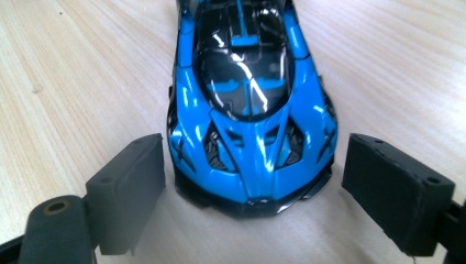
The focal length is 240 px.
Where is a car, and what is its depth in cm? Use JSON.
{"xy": [253, 127], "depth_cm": 9.3}
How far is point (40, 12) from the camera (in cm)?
16.5
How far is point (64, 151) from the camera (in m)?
0.11
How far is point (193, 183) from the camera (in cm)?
8.8
